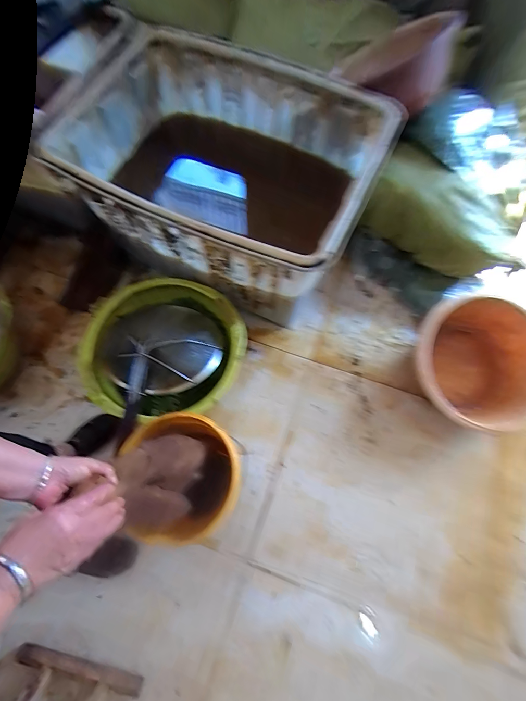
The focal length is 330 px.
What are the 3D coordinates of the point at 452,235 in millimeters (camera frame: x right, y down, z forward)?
(568, -344, 978)

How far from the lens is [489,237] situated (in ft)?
3.17

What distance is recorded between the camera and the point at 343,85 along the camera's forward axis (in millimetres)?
797

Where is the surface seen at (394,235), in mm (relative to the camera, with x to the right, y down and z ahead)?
(428, -374, 1064)

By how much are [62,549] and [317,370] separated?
79.3cm

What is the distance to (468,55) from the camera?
1.06 m

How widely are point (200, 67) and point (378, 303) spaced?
2.792 ft

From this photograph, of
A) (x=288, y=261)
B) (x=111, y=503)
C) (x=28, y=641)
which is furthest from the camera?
(x=28, y=641)

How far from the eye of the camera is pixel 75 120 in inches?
30.06

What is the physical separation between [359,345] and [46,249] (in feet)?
3.58

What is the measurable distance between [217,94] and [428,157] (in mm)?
599

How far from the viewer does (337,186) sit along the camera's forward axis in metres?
1.02

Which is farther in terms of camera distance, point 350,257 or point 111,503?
point 350,257

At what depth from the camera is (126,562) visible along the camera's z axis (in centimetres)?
82.5

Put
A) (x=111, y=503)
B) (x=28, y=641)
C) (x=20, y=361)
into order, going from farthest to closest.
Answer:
(x=20, y=361) → (x=28, y=641) → (x=111, y=503)

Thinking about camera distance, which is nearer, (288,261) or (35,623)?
(288,261)

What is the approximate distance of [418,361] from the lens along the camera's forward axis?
3.082 feet

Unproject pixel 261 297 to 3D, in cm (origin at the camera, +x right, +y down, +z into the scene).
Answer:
(-0.3, -14.2, 86.7)

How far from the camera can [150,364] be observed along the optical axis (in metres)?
0.78

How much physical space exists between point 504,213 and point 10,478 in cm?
138.3

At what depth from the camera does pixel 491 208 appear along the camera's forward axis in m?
1.00

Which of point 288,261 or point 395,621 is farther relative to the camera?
point 395,621

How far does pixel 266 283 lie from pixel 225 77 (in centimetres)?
56.2
